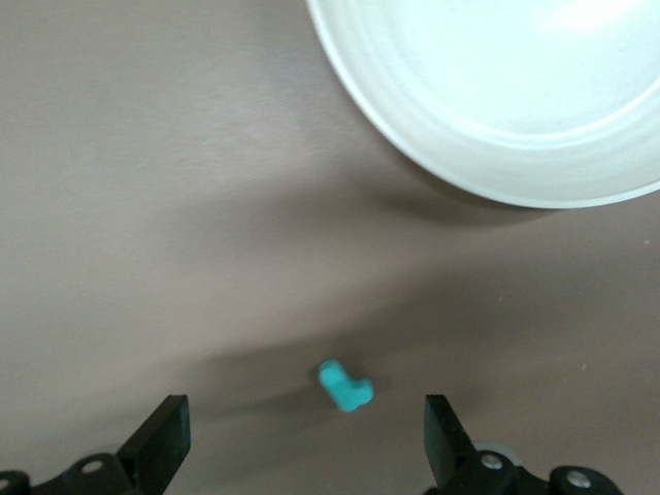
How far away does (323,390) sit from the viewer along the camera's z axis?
19.5 centimetres

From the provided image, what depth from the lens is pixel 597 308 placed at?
0.19 m

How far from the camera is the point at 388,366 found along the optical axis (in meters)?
0.19

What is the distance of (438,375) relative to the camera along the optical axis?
7.69 inches

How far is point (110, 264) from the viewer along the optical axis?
178 mm

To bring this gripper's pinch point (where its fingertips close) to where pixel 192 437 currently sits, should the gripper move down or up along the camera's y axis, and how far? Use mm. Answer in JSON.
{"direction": "down", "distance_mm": 30}

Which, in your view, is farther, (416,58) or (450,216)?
(450,216)

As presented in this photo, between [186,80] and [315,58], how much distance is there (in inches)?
2.13

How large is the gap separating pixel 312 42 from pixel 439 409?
149mm

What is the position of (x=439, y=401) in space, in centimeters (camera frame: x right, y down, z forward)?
(3.7, 5.3, 14.0)

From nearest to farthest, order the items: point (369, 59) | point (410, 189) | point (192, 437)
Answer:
point (369, 59) < point (410, 189) < point (192, 437)

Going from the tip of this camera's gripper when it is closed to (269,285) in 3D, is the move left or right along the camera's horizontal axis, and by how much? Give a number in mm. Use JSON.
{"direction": "left", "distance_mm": 19}

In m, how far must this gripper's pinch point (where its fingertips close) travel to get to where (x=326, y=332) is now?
0.04

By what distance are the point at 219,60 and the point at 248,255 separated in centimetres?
8.2

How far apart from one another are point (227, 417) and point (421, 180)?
146 mm

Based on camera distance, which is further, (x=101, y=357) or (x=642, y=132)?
(x=101, y=357)

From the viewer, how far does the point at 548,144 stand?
0.550 ft

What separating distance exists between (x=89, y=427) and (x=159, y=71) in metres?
0.17

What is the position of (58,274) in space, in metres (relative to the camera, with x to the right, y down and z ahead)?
(-0.124, 0.010, 0.179)

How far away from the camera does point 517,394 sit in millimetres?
199

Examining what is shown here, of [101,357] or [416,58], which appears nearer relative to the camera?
[416,58]

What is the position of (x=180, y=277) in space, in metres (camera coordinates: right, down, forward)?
(-0.069, 0.012, 0.181)

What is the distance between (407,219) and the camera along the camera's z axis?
17.9 centimetres

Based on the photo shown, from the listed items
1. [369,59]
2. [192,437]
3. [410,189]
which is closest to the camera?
[369,59]

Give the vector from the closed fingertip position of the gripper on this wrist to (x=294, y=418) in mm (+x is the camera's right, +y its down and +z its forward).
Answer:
(-9, 20, 33)

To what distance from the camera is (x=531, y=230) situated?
0.598 feet

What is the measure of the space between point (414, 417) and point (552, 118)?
0.499 ft
